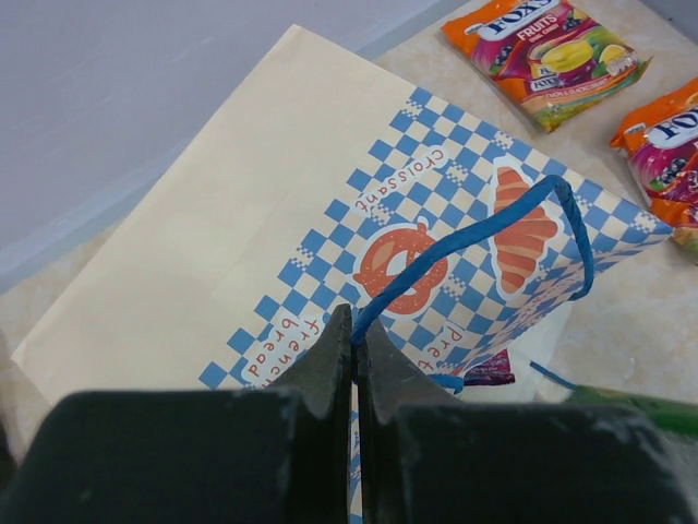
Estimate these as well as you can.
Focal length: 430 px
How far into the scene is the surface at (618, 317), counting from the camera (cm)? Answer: Approximately 36.3 centimeters
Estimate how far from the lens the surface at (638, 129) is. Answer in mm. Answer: Approximately 379 millimeters
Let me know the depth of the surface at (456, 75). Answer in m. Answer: Approximately 0.451 meters
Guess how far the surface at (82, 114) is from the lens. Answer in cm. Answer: Approximately 36.1 centimeters
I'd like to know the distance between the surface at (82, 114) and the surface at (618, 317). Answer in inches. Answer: Approximately 19.4 inches
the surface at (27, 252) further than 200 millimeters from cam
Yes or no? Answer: Yes
